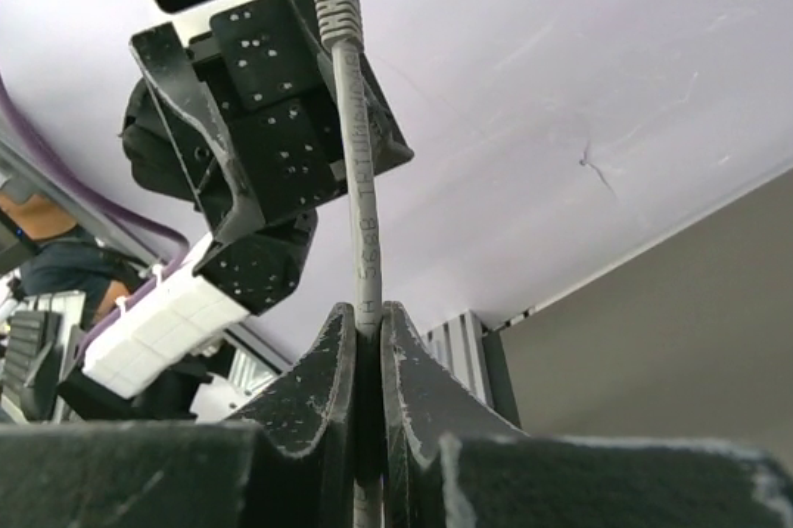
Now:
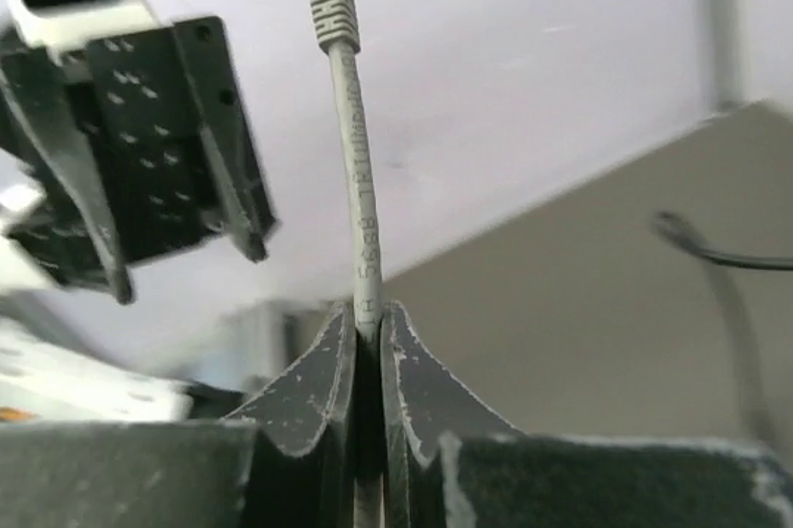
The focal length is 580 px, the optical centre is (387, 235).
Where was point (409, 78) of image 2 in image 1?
[586, 67]
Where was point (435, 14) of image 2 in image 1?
out of view
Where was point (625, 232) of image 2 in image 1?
out of view
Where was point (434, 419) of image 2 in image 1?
on the gripper
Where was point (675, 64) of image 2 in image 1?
out of view
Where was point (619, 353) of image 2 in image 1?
out of view
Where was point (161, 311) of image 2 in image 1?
hidden
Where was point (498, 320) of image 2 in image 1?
[729, 328]
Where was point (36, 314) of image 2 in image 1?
[260, 345]
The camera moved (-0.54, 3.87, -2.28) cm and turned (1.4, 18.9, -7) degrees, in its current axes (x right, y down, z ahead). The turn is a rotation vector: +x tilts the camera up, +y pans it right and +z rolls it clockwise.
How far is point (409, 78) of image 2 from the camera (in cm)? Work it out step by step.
In image 1: (586, 67)
Lens distortion: small
Without the rotation = (586, 67) rotated by (-1.4, -18.9, 7) degrees = (404, 104)
Shift in y = 104 - 78 = 26 px
Pixels from centre = 104 - 235 = -131 px
Depth = (focal length · move down - pixels from centre · move ahead) / shift = (580 · 3.87 - (-131) · (-2.28)) / 26 = (2244.6 - 298.68) / 26 = 1945.92 / 26 = 74.8 cm
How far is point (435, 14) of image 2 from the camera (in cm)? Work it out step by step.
In image 1: out of view, so can't triangulate
Estimated depth ≈ 70.6 cm
